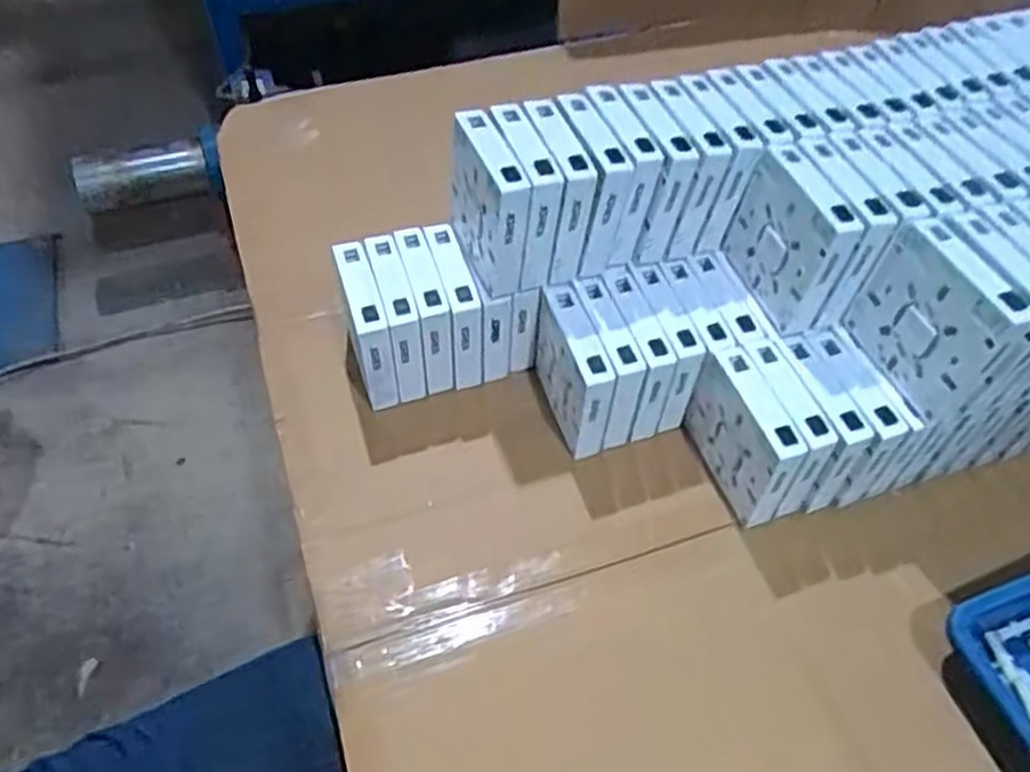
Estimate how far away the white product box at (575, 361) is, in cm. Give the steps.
Opposite edges: (542, 297), (602, 448)
Physical size ≈ 11.2 cm
Size in pixels = sqrt((602 - 542)^2 + (448 - 297)^2) = 162 px
Focal length ≈ 800 px
Depth = focal length * physical size / size in pixels = 800 * 11.2 / 162 = 55.3 cm
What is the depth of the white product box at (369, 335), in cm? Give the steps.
Opposite edges: (348, 242), (385, 408)
Physical size ≈ 12.2 cm
Size in pixels = sqrt((385 - 348)^2 + (408 - 242)^2) = 170 px
Depth = focal length * physical size / size in pixels = 800 * 12.2 / 170 = 57.4 cm
